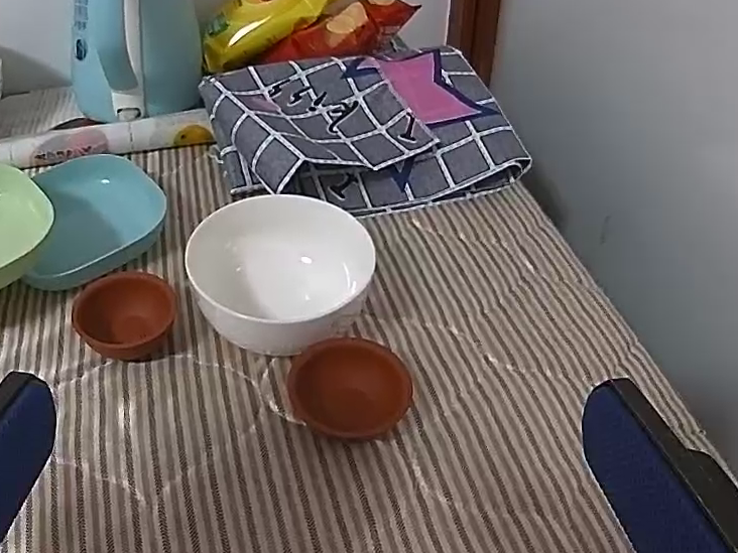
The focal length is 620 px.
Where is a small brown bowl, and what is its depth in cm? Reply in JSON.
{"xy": [349, 386], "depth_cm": 36.9}
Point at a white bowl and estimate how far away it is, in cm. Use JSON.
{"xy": [282, 272], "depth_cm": 43.8}
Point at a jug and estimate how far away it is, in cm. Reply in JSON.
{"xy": [136, 31], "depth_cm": 56.9}
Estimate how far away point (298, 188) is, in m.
0.518
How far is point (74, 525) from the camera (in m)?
0.294
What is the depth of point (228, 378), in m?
0.387
